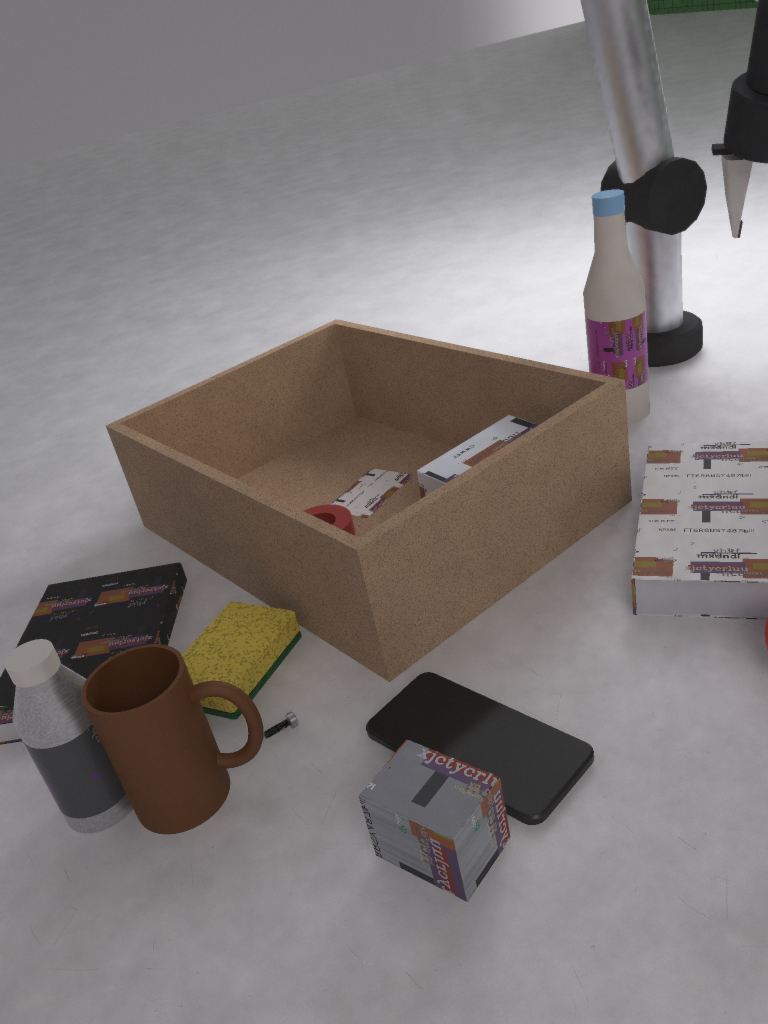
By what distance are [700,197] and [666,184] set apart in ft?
0.17

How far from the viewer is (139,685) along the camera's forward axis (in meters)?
0.60

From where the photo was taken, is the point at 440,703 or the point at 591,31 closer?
the point at 440,703

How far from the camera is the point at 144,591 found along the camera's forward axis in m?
0.81

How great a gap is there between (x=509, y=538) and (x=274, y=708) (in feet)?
0.74

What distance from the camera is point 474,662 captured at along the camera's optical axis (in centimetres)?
67.4

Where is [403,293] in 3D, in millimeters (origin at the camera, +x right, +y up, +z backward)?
(32, 358, -1476)

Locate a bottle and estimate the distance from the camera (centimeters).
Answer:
(64, 739), 56.1 centimeters

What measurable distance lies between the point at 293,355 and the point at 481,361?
0.24 meters

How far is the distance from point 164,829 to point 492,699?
0.23 m

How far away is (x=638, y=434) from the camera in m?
0.92

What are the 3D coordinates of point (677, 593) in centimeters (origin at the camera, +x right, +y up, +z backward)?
(21.7, -6.0, -66.7)

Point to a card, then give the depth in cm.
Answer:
(371, 491), 92.1 cm

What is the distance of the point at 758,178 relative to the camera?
166.1 cm

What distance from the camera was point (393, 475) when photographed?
3.087ft

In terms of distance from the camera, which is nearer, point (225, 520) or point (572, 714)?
point (572, 714)

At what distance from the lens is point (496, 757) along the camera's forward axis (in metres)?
0.58

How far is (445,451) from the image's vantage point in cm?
96.6

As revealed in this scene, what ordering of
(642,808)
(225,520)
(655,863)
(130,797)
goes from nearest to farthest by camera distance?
1. (655,863)
2. (642,808)
3. (130,797)
4. (225,520)
